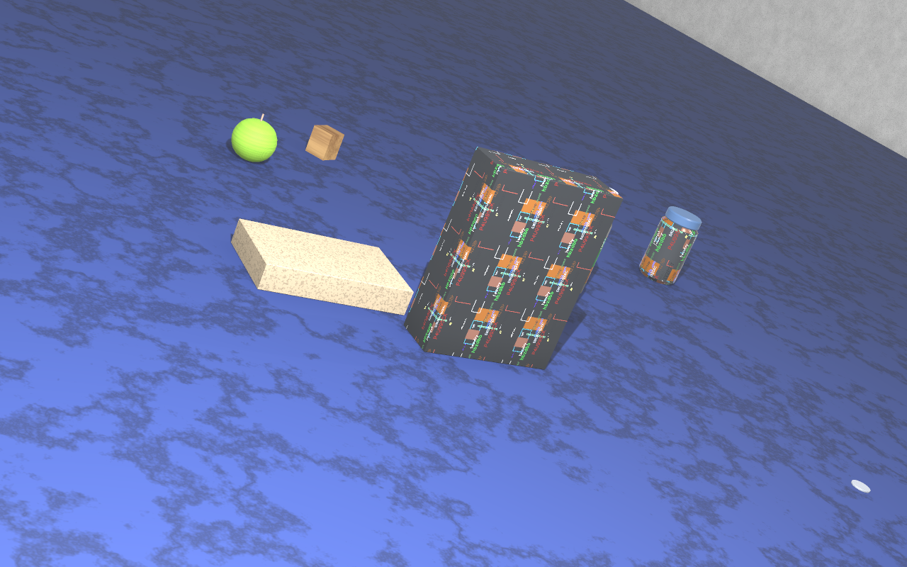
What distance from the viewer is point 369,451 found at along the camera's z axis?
3.536 feet

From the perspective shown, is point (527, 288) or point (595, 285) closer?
point (527, 288)

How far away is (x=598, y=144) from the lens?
107.97 inches

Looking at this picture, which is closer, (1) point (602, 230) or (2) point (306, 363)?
(2) point (306, 363)

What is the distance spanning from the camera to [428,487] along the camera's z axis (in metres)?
1.06

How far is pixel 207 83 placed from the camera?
1961 millimetres

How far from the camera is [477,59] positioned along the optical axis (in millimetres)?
3143

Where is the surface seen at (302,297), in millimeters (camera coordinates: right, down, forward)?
(-162, 15, 1330)

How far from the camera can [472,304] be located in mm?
1318

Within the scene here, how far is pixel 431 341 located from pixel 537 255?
145 mm

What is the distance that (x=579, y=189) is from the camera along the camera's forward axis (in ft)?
4.28

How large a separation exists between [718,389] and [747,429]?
10.1 centimetres

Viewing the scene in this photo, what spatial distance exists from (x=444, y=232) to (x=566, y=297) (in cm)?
15.7

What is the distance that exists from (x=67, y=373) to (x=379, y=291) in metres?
0.43

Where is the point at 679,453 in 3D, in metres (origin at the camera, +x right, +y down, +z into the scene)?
(0.243, 0.183, 1.336)

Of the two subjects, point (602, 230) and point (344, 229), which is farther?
point (344, 229)

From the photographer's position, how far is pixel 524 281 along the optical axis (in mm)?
1332

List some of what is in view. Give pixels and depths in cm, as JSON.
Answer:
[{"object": "jar", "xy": [670, 245], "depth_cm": 188.7}, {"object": "box", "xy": [511, 261], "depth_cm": 131.2}]
